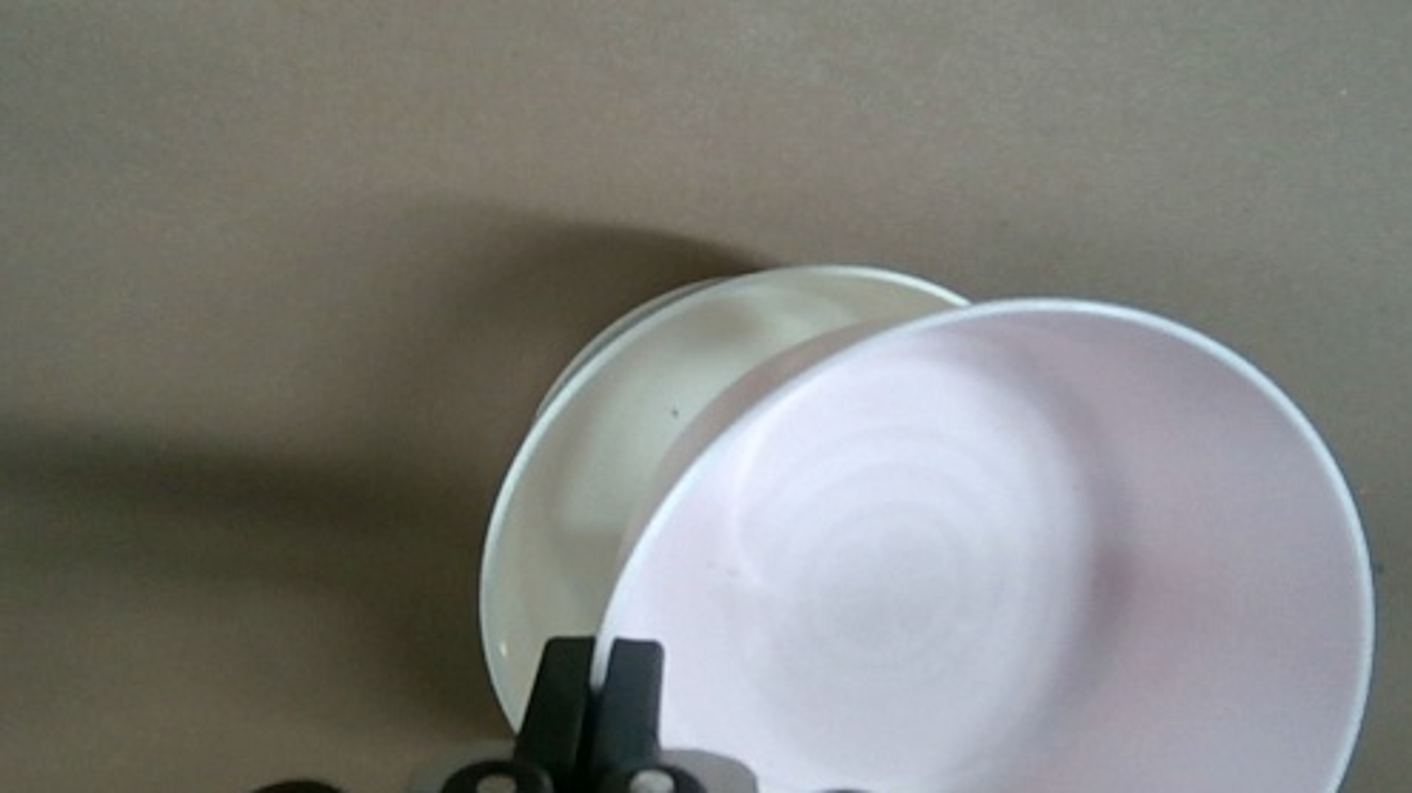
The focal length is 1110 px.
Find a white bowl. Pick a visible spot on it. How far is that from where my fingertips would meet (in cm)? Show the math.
Where the fingertips would meet: pixel (601, 749), depth: about 16.4 cm
White bowl: pixel (646, 377), depth: about 22.5 cm
Forward = object depth - fingertip depth = 22.5 - 16.4 = 6.1 cm
Right of the fingertips: about 0.5 cm
Down from the fingertips: about -5.3 cm
Straight-line distance = sqrt(forward^2 + right^2 + down^2) = sqrt(6.1^2 + 0.5^2 + (-5.3)^2) = 8.1 cm
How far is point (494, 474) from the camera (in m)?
0.227
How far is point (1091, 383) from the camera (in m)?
0.184
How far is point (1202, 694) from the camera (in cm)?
19.0
